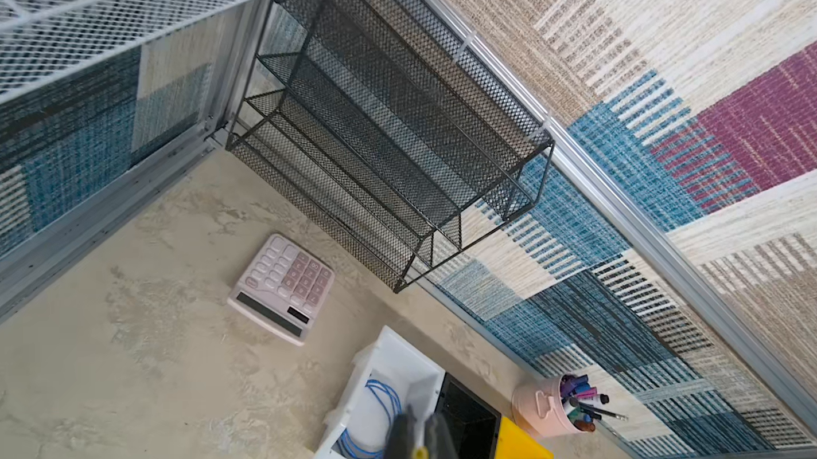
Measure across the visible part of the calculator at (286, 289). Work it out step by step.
Physical size: about 11.9 cm
Edge pixels: (248, 266), (319, 310)
Size in the image = sqrt((319 - 248)^2 + (310 - 266)^2) = 84 px
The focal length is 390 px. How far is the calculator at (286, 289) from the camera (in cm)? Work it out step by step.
Depth = focal length * physical size / size in the image = 390 * 11.9 / 84 = 55.2 cm
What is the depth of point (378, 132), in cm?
60.0
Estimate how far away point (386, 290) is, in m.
0.70
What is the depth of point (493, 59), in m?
0.46
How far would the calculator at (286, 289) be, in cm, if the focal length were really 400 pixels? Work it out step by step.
Depth = focal length * physical size / size in the image = 400 * 11.9 / 84 = 56.7 cm
